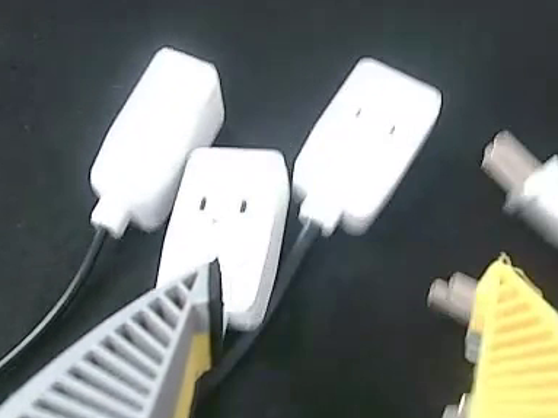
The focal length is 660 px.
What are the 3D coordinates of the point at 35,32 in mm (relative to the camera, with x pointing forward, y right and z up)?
(247, -93, 67)

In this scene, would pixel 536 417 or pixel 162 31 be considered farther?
pixel 162 31

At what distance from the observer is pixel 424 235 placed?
0.701ft

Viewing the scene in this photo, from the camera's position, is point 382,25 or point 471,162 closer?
point 471,162

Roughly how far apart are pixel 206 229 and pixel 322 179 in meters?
0.040

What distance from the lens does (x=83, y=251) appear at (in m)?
0.204

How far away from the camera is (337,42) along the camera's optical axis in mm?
254

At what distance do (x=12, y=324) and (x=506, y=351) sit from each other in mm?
141

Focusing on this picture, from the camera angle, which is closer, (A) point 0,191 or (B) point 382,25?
(A) point 0,191

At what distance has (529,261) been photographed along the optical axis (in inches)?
8.33

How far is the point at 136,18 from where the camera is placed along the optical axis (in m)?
0.254

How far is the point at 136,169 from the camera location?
0.193 m

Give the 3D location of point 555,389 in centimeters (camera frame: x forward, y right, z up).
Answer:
(9.9, 3.9, -2.6)

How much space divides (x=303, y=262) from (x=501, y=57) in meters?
0.119

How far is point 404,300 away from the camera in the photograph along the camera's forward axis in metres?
0.202

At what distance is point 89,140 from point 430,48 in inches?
5.24

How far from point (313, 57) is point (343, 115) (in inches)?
1.95

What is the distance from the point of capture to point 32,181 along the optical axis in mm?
215

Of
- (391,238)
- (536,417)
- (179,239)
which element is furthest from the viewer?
(391,238)

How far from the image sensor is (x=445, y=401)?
0.617ft

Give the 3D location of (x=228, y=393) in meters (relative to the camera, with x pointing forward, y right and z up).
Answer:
(0.185, -0.014, -0.050)

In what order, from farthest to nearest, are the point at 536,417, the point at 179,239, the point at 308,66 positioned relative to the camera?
the point at 308,66 > the point at 179,239 > the point at 536,417

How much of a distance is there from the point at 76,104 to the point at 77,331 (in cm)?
8.4
